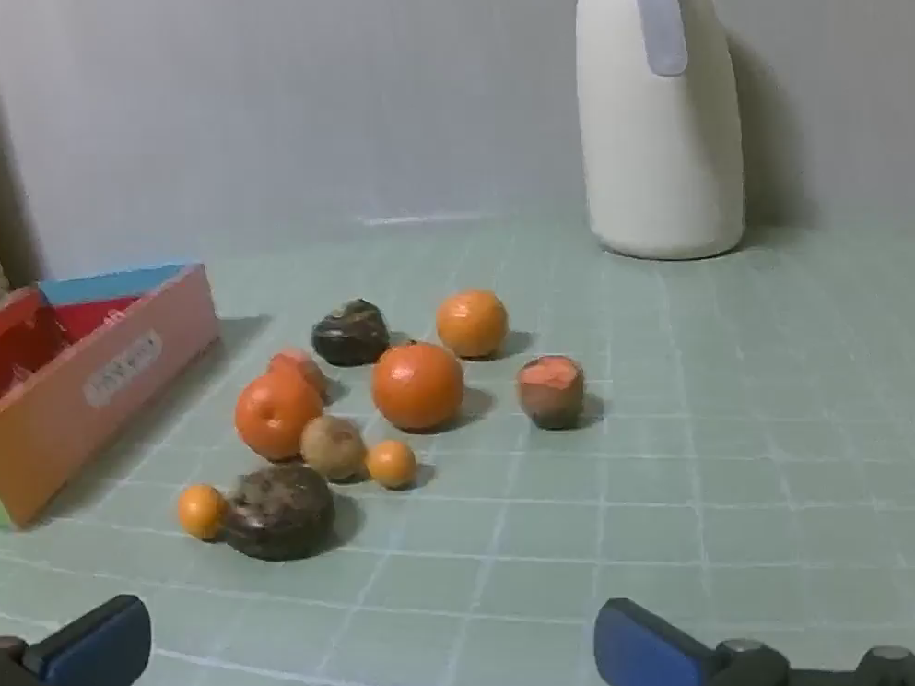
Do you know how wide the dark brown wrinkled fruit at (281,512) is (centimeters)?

3.9 cm

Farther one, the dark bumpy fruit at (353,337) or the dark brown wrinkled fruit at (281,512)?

the dark bumpy fruit

